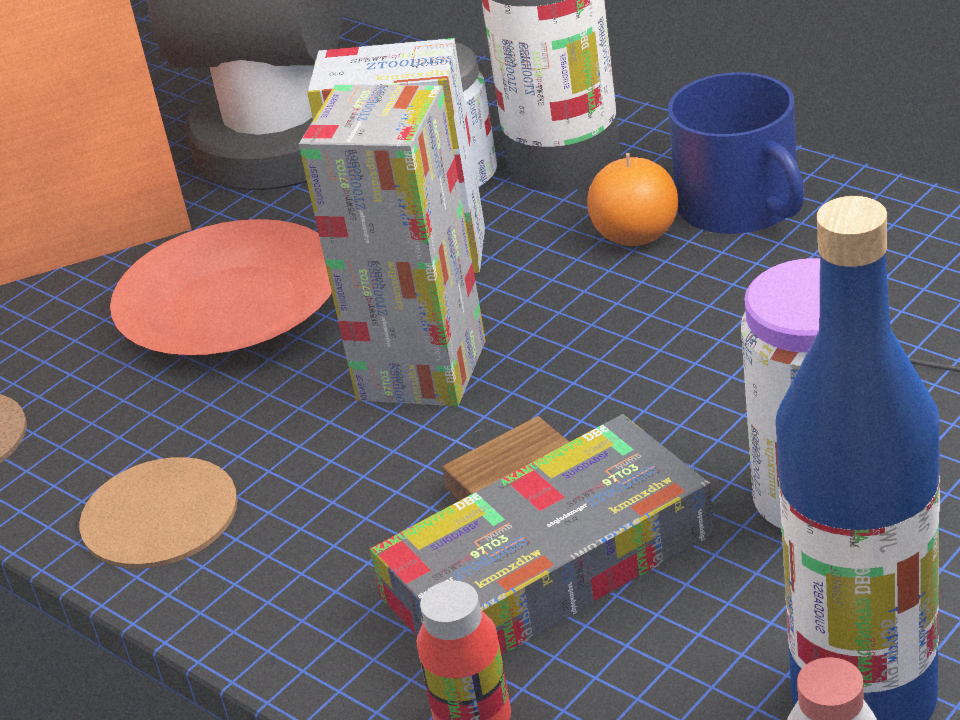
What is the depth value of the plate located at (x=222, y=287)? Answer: 1.41 metres
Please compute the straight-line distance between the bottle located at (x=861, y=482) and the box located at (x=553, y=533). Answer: 0.25 metres
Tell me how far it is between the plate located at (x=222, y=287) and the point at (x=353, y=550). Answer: 0.31 metres
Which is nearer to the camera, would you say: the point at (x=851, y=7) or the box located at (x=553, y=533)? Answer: The box located at (x=553, y=533)
